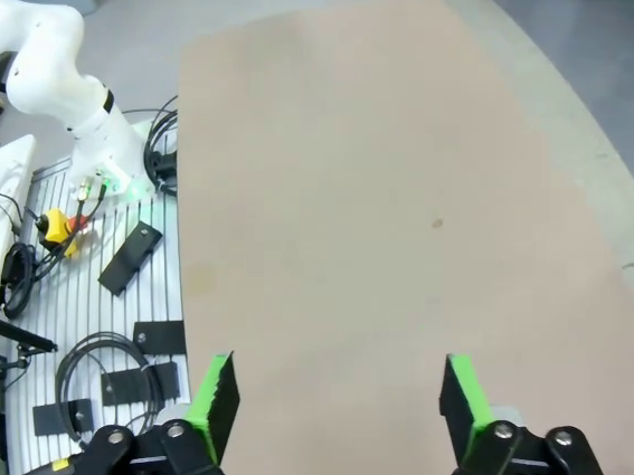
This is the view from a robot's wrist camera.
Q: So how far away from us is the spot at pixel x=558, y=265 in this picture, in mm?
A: 469 mm
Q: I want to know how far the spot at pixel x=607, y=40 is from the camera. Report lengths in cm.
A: 196 cm
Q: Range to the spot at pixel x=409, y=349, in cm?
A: 45 cm
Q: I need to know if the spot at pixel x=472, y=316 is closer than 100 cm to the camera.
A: yes
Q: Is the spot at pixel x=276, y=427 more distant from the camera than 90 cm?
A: no
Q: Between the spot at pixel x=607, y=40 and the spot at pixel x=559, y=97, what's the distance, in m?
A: 0.92 m
